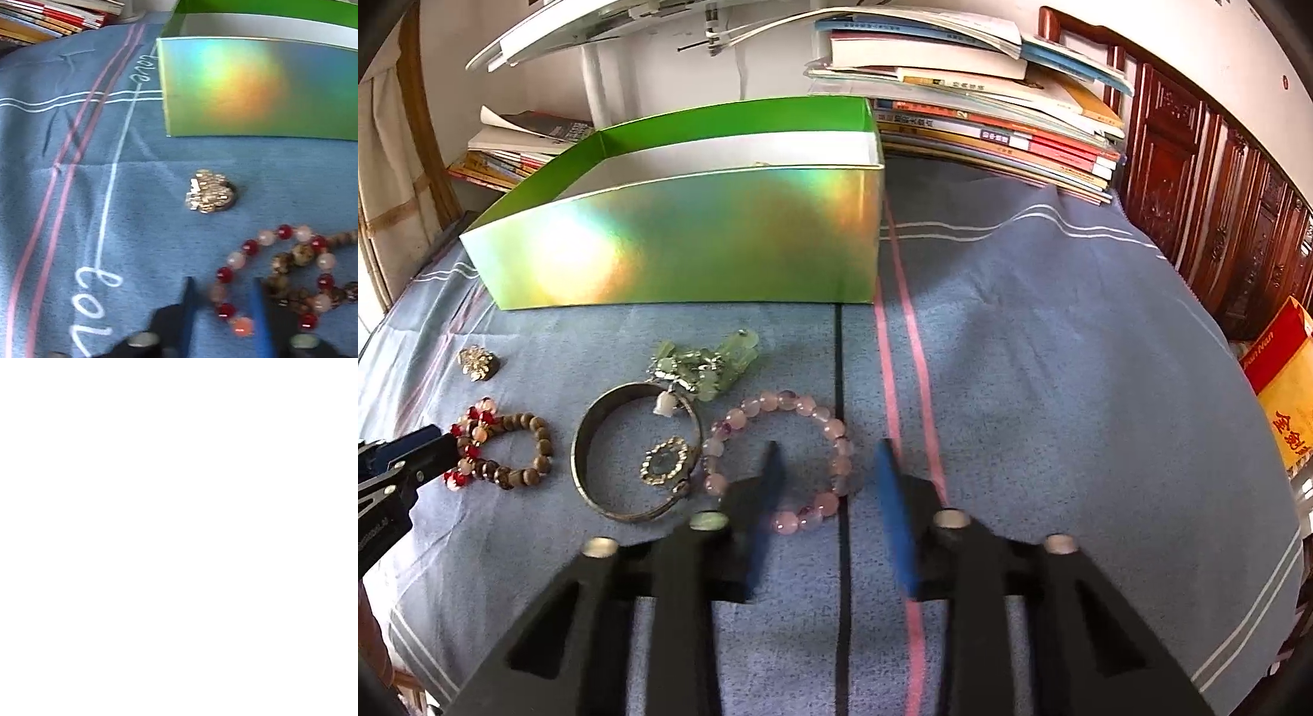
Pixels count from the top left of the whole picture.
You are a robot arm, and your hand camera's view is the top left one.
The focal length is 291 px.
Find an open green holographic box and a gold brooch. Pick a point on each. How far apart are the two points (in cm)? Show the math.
Open green holographic box: at (317, 97), depth ≈ 16.8 cm
Gold brooch: at (211, 191), depth ≈ 14.9 cm
Gap across the image ≈ 9.1 cm
Depth gap = 16.8 − 14.9 = 1.9 cm
Straight-line distance = √(gap across the image² + depth gap²) = √(9.1² + 1.9²) = 9.3 cm
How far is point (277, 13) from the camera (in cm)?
28.1
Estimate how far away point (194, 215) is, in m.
0.16
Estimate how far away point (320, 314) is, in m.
0.12
